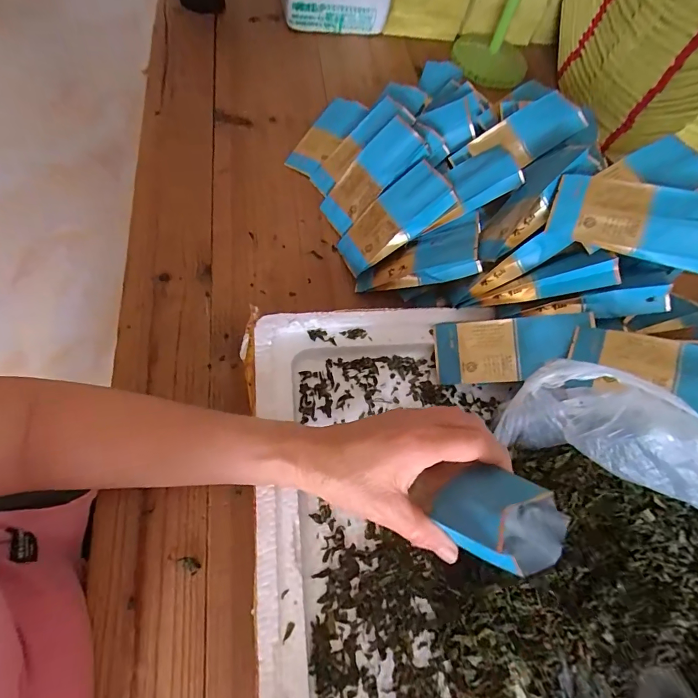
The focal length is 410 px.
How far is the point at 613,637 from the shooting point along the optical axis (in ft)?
0.924

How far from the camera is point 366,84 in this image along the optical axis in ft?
2.402

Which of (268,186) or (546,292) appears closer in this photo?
(546,292)

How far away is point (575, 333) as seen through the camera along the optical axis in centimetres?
33.3

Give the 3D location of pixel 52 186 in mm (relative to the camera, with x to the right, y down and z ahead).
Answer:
(-867, -474, 1188)

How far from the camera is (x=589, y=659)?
284mm

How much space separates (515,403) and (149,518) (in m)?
0.300

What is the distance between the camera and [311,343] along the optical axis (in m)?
0.356

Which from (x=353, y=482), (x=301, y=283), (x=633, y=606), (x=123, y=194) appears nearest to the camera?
(x=353, y=482)

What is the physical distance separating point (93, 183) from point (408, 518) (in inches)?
56.46

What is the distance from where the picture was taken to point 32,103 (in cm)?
123.1

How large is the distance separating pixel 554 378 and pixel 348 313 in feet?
0.568

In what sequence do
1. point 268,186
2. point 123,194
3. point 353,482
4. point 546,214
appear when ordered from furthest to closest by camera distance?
point 123,194 > point 268,186 > point 546,214 > point 353,482

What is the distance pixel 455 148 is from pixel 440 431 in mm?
352

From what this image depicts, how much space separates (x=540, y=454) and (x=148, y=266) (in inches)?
15.43

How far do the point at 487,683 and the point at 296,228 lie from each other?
0.440 meters

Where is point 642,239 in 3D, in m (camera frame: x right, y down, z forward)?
(0.229, -0.086, 0.317)

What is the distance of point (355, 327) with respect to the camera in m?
0.367

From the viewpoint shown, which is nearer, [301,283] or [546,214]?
[546,214]

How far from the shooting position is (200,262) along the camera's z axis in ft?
1.400

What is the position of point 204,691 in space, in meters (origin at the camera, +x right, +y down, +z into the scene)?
(-0.099, 0.235, 0.278)

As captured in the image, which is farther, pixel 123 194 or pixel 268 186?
pixel 123 194

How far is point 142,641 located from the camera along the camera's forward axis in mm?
288
